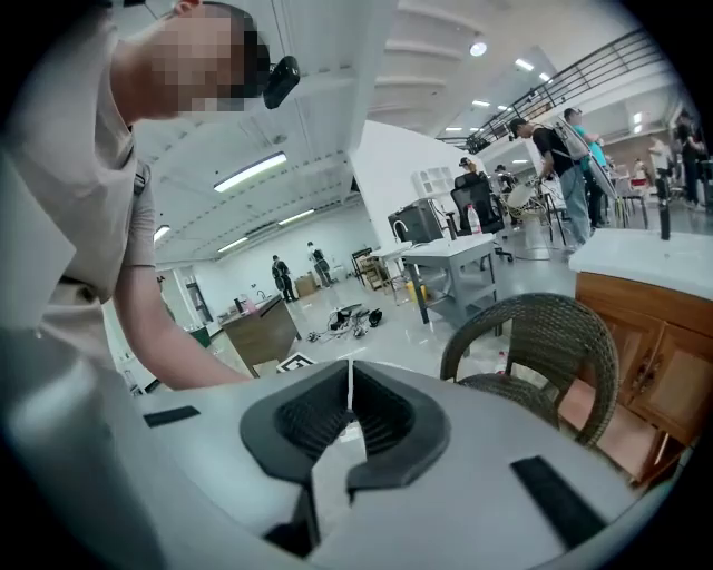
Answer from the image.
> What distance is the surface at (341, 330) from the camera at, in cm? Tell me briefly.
Relative to the camera, the surface at (341, 330) sits at a depth of 217.2cm.
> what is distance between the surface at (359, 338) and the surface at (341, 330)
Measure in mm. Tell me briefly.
The estimated distance from the surface at (341, 330) to the surface at (359, 338) is 358mm.
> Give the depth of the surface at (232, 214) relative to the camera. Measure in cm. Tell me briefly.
The estimated depth of the surface at (232, 214) from the camera is 346.5cm.
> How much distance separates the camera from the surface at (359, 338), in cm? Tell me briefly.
The z-distance from the camera to the surface at (359, 338) is 189.8cm.
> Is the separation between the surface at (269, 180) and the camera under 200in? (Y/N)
Y
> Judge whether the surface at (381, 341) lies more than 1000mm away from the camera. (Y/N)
Y
